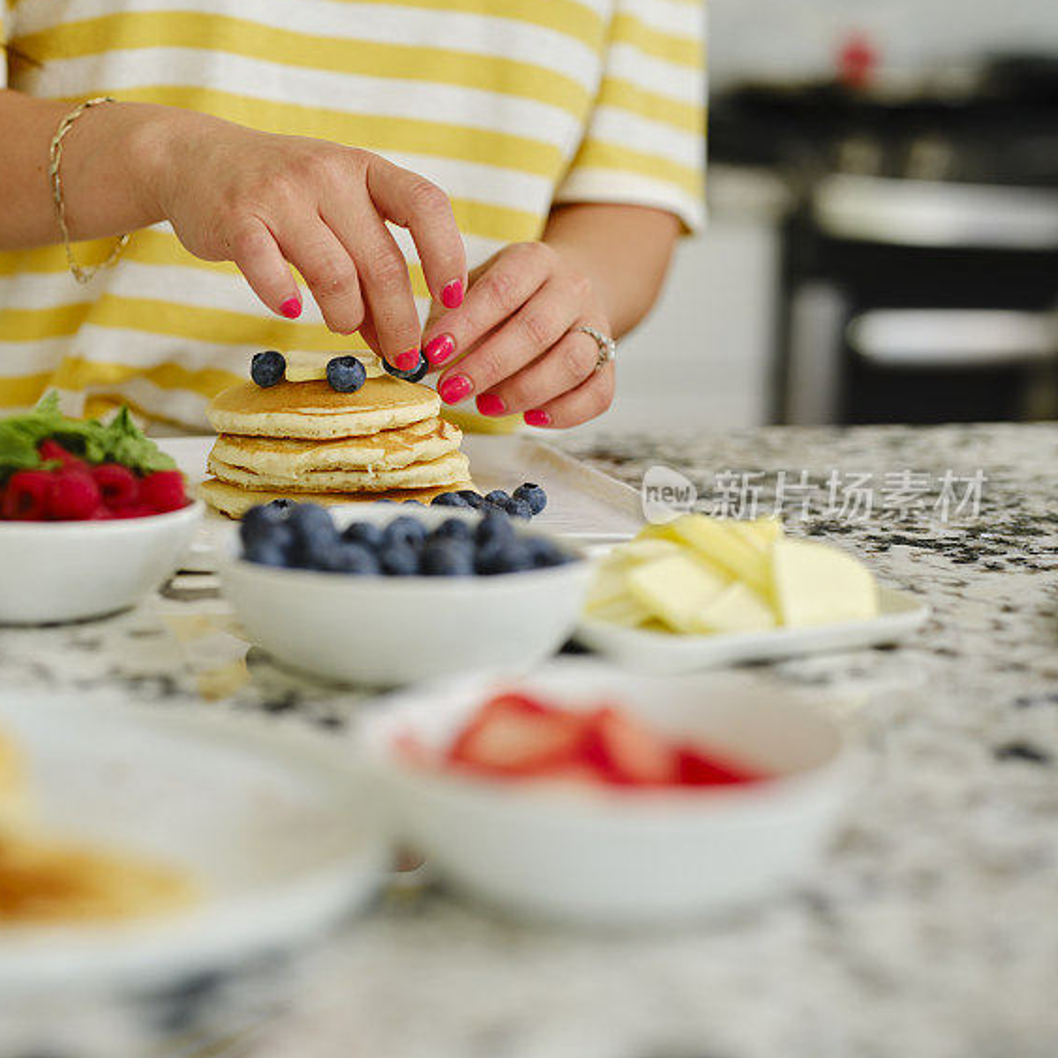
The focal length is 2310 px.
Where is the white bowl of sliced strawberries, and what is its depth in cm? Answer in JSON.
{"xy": [613, 792], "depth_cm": 61.0}
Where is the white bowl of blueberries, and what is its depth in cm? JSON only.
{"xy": [403, 589], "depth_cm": 72.9}
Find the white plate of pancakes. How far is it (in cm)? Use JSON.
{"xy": [378, 459], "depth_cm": 104.6}
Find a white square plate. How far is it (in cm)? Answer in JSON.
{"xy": [752, 641], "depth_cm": 79.7}
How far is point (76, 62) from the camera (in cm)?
128.2
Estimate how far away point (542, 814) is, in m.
0.587
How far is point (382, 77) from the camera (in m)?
1.296
